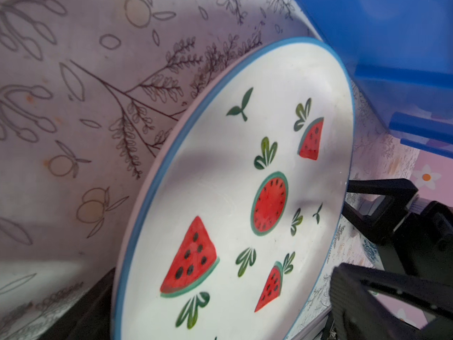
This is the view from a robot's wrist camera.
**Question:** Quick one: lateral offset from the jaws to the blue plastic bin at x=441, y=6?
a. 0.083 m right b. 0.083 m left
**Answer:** a

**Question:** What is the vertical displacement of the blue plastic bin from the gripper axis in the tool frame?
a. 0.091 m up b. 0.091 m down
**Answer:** a

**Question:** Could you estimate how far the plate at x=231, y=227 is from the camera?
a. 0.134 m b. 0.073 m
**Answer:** a

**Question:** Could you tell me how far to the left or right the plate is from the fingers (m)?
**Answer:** 0.002 m right.

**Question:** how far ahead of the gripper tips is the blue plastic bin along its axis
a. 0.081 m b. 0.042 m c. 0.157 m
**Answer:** b

